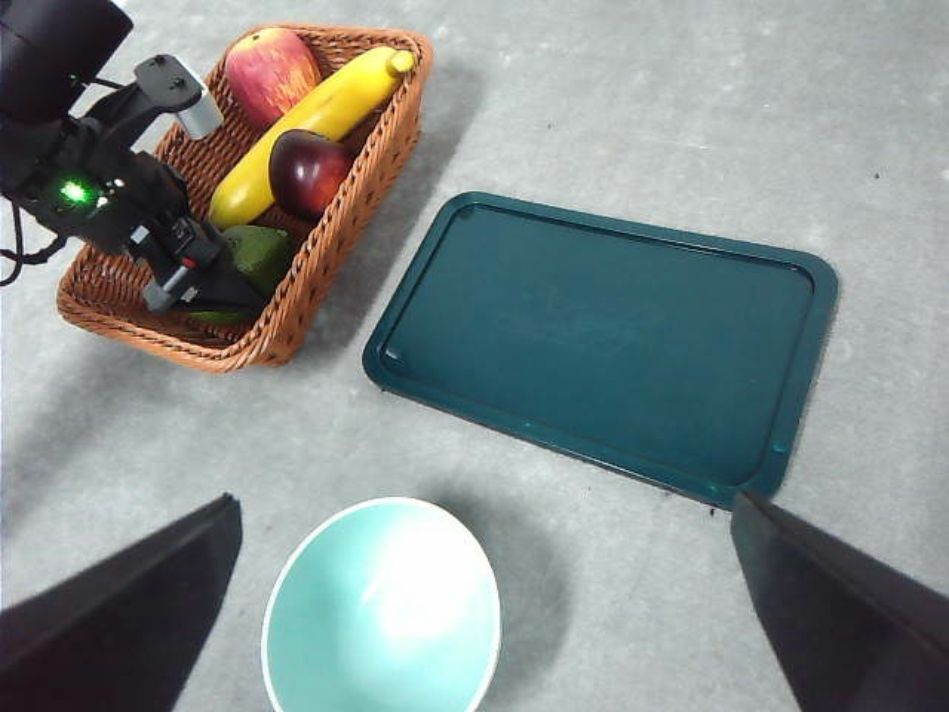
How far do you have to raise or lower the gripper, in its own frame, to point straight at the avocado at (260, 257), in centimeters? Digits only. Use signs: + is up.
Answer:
-3.0
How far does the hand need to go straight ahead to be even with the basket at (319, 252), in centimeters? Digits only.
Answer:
32.0
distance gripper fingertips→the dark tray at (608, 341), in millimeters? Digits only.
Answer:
301
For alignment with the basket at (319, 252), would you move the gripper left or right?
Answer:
left
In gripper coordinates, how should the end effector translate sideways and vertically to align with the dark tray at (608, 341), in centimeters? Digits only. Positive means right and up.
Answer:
[7.5, -7.0]
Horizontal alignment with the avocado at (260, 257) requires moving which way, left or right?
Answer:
left
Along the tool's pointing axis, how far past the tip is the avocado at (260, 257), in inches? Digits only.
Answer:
13.3
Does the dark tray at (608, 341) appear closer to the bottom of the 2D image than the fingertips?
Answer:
no
